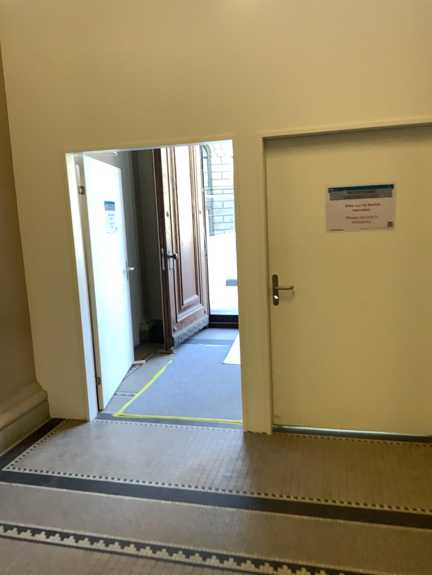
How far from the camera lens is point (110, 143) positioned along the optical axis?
3309 mm

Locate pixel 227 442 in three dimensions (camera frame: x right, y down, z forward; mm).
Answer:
(82, 1086, 3217)

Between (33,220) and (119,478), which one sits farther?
(33,220)

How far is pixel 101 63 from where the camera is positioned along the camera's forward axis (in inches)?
127

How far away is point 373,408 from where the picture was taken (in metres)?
3.23

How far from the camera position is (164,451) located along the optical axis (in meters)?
3.13

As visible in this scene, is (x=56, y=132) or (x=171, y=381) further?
(x=171, y=381)

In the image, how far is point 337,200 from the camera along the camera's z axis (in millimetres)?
3082

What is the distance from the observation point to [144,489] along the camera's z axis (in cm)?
271

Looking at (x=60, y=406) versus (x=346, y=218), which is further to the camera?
(x=60, y=406)

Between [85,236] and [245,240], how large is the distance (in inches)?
50.8

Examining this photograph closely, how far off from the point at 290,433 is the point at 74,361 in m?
1.69

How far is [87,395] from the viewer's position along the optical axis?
367 cm

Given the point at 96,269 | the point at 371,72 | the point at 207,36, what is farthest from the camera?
the point at 96,269

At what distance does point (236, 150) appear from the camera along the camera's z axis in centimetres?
310

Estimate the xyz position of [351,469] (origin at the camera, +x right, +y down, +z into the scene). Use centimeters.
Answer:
(80, 111, 282)

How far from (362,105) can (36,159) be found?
7.43 ft

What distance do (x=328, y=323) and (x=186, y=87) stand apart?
1.82m

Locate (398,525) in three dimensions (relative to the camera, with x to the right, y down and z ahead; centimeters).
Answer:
(89, 119, 232)

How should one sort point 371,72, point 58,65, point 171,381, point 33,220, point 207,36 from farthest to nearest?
1. point 171,381
2. point 33,220
3. point 58,65
4. point 207,36
5. point 371,72

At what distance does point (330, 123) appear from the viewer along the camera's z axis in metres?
2.92

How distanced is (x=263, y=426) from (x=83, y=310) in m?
1.59

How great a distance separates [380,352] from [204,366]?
2.04 meters
